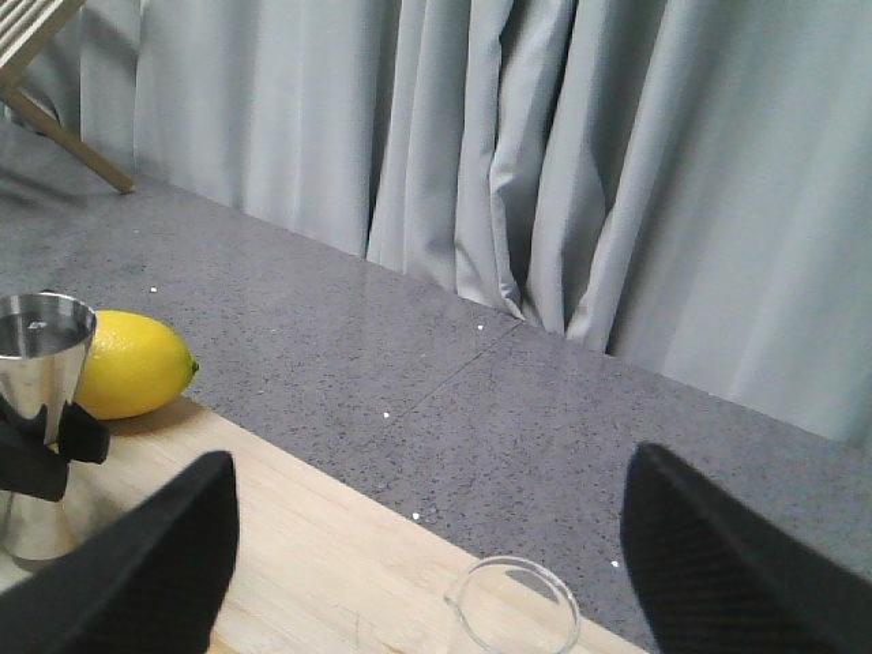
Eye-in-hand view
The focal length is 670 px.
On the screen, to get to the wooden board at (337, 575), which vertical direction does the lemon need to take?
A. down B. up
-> A.
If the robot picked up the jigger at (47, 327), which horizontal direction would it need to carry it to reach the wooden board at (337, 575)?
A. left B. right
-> B.
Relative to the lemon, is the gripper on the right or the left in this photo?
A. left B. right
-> B.
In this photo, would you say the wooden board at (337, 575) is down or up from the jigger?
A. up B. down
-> B.
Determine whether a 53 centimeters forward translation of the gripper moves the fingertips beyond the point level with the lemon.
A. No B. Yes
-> B.
